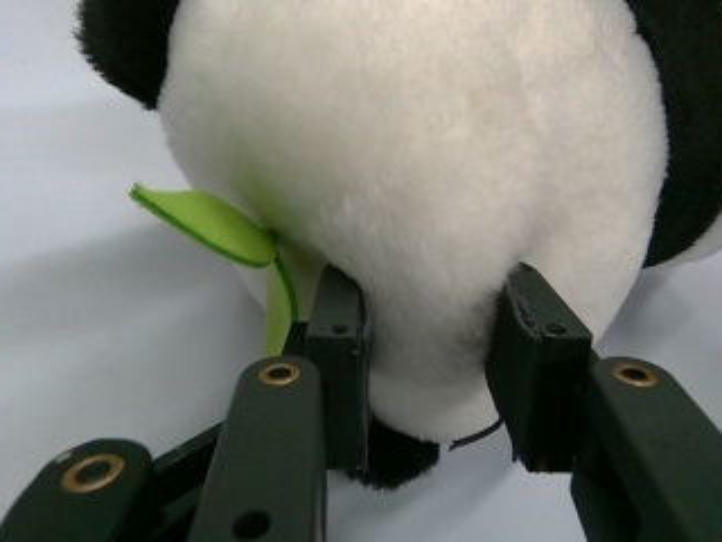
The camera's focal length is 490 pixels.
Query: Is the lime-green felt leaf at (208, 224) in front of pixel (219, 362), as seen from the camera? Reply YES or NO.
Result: YES
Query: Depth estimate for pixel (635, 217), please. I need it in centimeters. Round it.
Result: 10 centimeters
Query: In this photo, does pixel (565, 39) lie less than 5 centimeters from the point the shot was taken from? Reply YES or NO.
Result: NO
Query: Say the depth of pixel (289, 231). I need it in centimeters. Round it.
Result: 10 centimeters
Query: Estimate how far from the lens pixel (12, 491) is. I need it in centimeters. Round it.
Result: 11 centimeters
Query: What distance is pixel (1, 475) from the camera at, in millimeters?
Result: 108 millimeters
